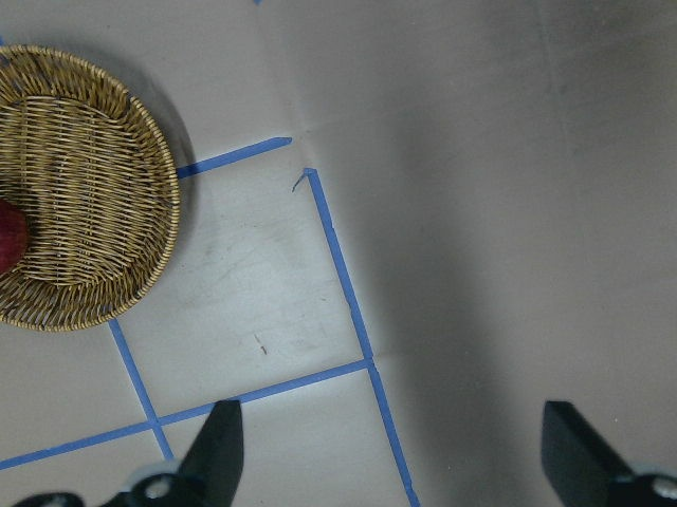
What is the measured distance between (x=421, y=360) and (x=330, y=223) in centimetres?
16.8

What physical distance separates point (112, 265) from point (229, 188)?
13.6cm

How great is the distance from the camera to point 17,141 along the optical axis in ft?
1.463

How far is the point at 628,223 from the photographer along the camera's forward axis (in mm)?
474

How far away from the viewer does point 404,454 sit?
0.517 m

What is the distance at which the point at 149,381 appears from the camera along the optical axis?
500mm

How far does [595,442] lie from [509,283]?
377 mm

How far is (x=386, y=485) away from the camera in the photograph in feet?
1.720

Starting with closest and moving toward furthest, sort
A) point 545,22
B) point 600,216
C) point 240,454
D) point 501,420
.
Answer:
point 240,454, point 545,22, point 600,216, point 501,420

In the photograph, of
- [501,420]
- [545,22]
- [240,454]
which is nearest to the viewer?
[240,454]

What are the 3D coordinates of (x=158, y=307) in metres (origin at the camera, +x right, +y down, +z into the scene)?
(-0.183, 0.055, 0.485)

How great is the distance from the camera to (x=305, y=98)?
44.9 cm

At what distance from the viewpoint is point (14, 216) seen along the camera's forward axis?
1.408 feet

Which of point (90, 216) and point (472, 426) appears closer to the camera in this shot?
point (90, 216)

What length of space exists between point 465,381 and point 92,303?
0.376 meters

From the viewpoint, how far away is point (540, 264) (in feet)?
1.574

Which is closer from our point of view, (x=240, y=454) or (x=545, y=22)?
(x=240, y=454)

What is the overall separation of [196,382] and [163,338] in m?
0.057

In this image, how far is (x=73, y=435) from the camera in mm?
511

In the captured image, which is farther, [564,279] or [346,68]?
[564,279]

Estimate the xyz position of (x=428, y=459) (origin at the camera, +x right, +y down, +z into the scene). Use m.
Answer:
(0.091, 0.221, 0.519)

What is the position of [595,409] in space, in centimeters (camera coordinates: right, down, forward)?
(26.3, 16.4, 51.0)

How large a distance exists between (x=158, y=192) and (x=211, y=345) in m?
0.160
